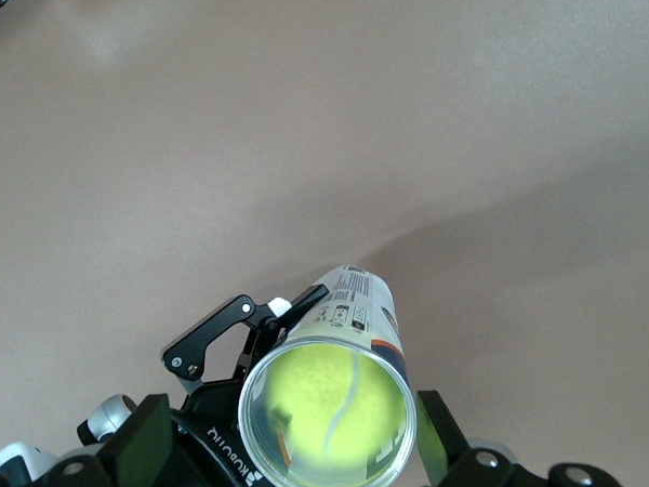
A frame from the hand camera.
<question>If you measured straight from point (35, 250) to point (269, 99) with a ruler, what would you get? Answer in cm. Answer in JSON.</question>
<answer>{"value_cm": 36.2}</answer>
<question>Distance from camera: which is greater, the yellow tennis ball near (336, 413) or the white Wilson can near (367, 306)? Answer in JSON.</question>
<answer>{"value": "white Wilson can"}</answer>
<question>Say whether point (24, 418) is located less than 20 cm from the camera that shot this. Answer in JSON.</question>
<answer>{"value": false}</answer>
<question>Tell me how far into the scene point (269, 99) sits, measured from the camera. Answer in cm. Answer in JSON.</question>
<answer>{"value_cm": 39.9}</answer>
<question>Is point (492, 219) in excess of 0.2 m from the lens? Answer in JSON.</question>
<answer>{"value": true}</answer>
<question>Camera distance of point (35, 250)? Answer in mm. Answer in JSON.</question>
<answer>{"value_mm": 516}</answer>
